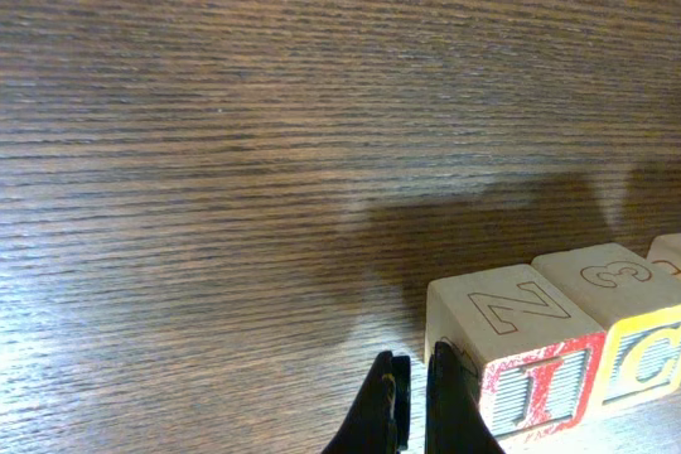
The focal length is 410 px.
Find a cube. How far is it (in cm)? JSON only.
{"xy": [526, 341], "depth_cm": 8.4}
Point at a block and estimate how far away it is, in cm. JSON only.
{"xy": [647, 308], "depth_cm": 9.3}
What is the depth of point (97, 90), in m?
0.068
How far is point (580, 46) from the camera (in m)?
0.092
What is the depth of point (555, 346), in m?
0.084
